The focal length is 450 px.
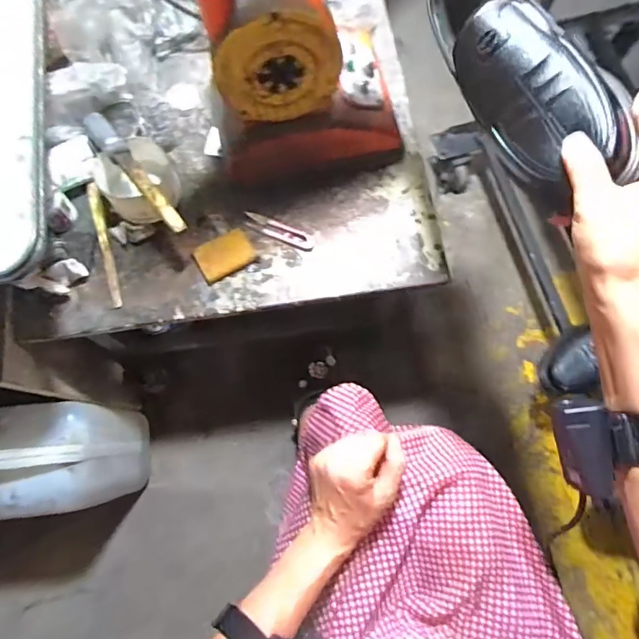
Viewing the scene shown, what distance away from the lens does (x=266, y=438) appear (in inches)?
34.99

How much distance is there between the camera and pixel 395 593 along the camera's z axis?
445 millimetres

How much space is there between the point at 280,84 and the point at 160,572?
87.6 cm

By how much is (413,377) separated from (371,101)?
0.56 m

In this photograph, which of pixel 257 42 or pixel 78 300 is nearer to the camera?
pixel 257 42

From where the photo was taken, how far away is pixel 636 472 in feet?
1.06

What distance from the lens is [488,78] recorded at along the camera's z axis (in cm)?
35.9

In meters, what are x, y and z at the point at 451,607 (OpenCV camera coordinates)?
(0.124, 0.272, 0.427)

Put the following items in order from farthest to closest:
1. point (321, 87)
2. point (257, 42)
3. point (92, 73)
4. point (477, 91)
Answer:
point (92, 73)
point (321, 87)
point (257, 42)
point (477, 91)

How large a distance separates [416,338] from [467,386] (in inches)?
5.86

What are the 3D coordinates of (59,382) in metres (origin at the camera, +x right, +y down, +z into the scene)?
(-0.363, 0.088, 0.630)

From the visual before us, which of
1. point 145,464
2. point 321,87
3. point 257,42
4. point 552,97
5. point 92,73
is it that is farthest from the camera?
point 145,464

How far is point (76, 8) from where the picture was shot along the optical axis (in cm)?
56.5

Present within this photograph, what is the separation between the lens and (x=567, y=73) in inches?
12.76

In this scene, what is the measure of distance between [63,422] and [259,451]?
0.37 m

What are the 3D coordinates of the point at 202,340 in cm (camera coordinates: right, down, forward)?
(-22.9, 4.0, 88.1)

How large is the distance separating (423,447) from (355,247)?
0.27 m

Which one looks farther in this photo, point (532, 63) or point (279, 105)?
point (279, 105)

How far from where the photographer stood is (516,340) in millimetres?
962

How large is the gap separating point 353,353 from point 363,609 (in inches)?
20.07

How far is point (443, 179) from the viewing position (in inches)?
40.56

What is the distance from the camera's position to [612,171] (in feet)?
1.04

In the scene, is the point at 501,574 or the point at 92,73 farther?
the point at 92,73
